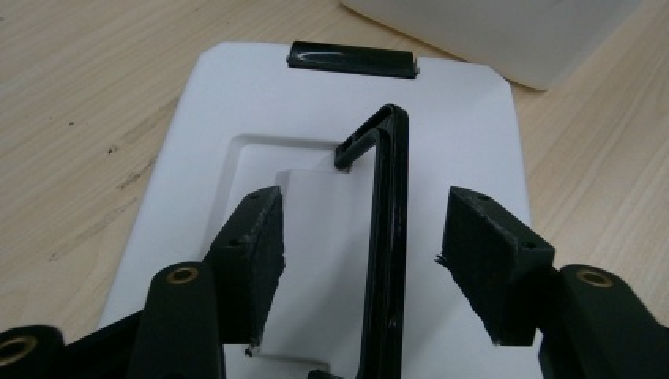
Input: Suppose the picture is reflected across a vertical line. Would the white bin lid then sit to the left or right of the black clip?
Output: right
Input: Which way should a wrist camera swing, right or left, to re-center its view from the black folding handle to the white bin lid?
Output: left
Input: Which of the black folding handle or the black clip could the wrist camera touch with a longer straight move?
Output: the black clip
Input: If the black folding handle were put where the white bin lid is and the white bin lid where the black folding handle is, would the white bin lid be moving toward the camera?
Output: yes
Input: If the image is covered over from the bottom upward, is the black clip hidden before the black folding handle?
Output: no
